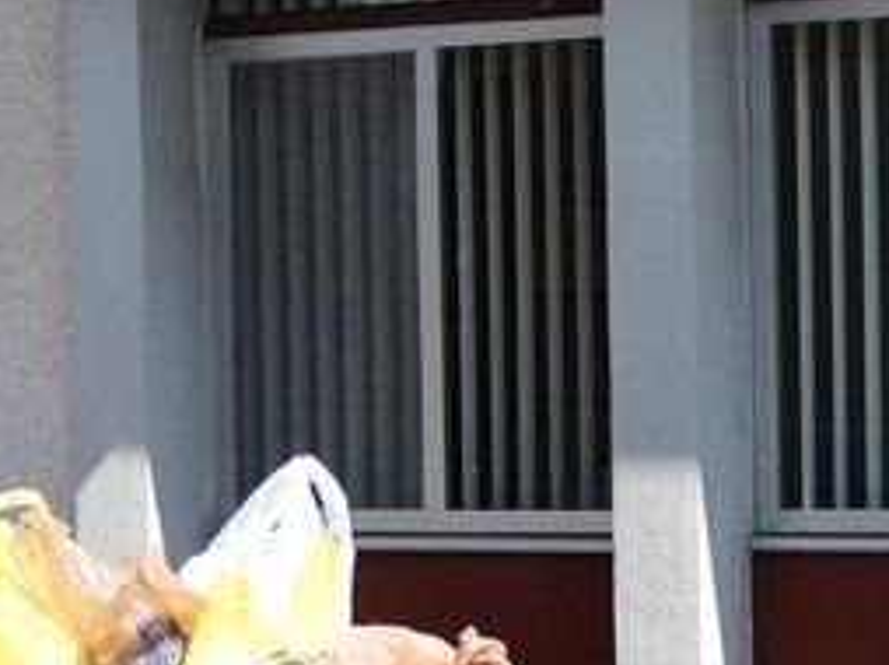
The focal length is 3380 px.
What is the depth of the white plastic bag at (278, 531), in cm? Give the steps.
Opposite edges: (180, 569), (354, 568)
Actual span ~ 26.2 cm
Span in pixels = sqrt((354 - 180)**2 + (569 - 568)**2) = 174 px
Depth = focal length * actual span / span in pixels = 3380 * 26.2 / 174 = 508.9 cm
